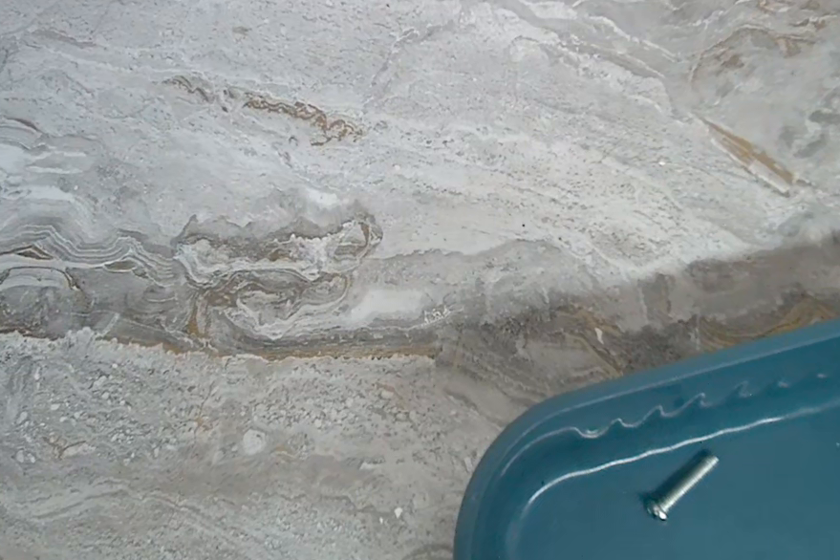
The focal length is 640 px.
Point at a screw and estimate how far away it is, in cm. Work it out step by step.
Pixel: (669, 494)
Edges: (650, 513), (707, 452)
Span in pixels = √((707 - 650)² + (513 - 452)²) = 83 px
Physical span ≈ 3.2 cm
Distance from the camera = focal length · physical span / span in pixels = 640 · 3.2 / 83 = 24.7 cm
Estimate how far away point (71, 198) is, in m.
0.34
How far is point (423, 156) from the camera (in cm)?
32.4
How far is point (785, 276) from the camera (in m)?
0.28
